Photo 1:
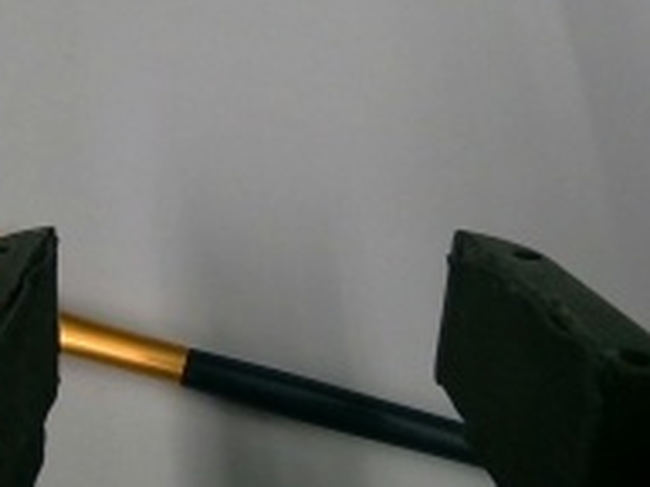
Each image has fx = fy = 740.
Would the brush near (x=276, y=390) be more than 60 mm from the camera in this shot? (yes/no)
Yes.
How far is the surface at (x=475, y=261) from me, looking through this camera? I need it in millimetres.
About 96 mm.
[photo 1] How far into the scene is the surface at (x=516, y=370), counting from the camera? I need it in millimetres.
About 88 mm.
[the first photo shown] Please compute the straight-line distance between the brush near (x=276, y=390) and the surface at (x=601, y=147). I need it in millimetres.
About 80 mm.
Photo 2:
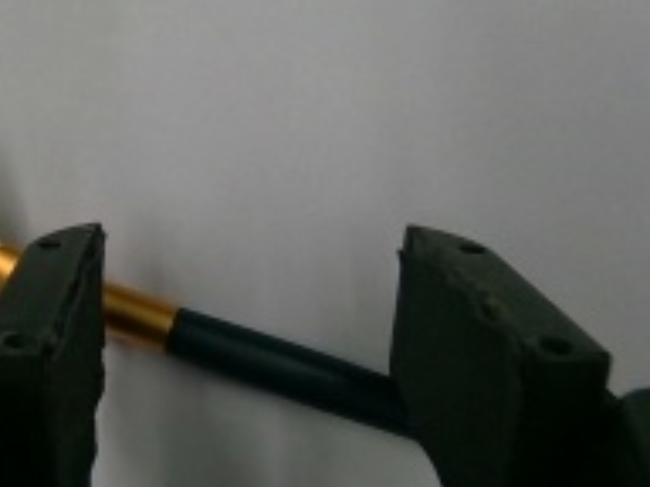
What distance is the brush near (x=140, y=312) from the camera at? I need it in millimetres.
About 107 mm.
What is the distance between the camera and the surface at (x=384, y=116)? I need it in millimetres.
About 121 mm.
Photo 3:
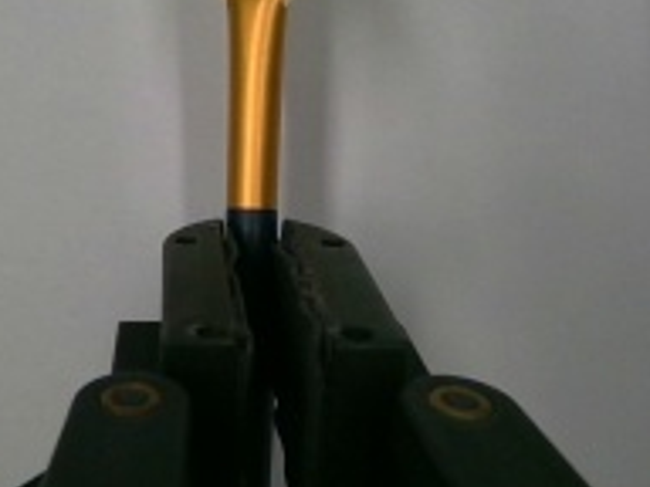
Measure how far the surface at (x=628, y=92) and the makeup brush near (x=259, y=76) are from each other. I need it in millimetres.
About 73 mm.
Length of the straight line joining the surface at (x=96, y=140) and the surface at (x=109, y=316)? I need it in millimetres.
About 30 mm.
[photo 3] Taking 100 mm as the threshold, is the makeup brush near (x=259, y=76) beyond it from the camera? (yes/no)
No.
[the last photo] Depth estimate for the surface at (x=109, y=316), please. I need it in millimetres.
About 120 mm.
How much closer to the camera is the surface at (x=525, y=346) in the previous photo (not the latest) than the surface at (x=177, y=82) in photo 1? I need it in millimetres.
82 mm.
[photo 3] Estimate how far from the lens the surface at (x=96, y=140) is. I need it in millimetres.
About 121 mm.
